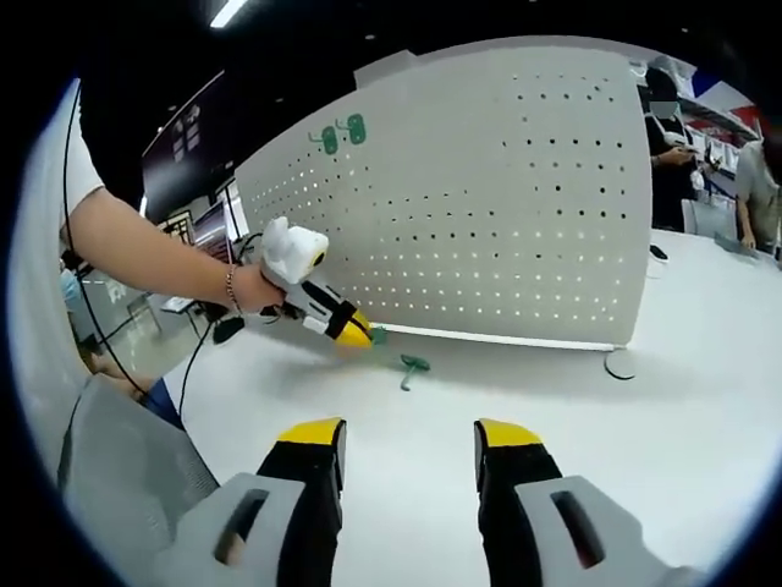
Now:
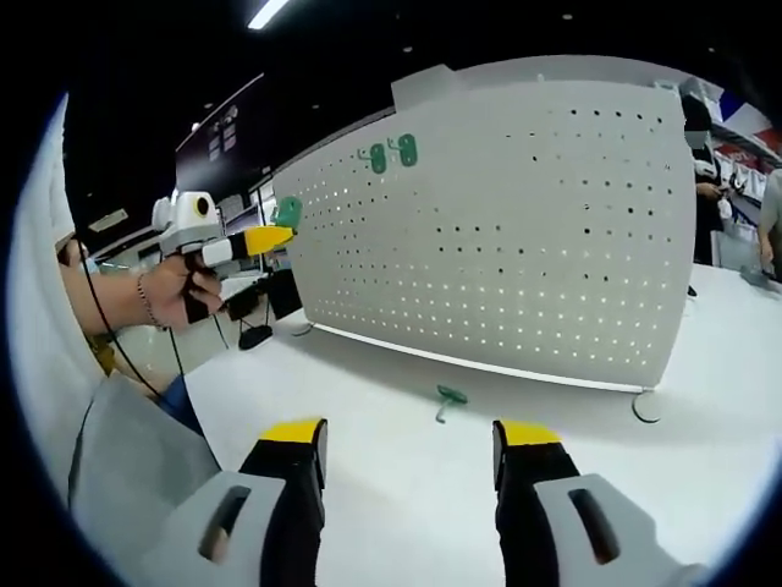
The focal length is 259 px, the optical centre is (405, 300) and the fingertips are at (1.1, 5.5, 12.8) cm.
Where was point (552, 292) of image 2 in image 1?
[510, 253]
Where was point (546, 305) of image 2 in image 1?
[504, 266]
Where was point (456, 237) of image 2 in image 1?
[411, 207]
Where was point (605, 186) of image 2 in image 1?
[560, 153]
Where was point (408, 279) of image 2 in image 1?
[366, 253]
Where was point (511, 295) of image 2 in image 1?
[467, 259]
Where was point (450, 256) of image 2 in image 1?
[405, 226]
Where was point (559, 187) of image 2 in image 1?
[513, 157]
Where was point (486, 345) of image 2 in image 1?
[447, 312]
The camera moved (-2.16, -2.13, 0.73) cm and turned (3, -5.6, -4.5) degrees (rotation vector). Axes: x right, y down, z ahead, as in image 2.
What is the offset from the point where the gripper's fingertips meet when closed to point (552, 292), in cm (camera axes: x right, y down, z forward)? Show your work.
Match in image 1: (510, 253)
Lens distortion: too large to triangulate
Depth by eye ≈ 26.6 cm
Right of the camera ≈ 17.0 cm
Down from the camera ≈ -0.9 cm
Offset = (right, down, depth) - fingertips = (17.0, -0.9, 26.6) - (1.1, 5.5, 12.8) = (15.9, -6.4, 13.8) cm
Between the fingers? no
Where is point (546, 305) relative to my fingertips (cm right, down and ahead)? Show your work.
Match in image 1: (504, 266)
Lens distortion: too large to triangulate
Depth by eye ≈ 27.6 cm
Right of the camera ≈ 16.8 cm
Down from the camera ≈ 0.5 cm
Offset = (right, down, depth) - fingertips = (16.8, 0.5, 27.6) - (1.1, 5.5, 12.8) = (15.7, -5.0, 14.8) cm
Between the fingers? no
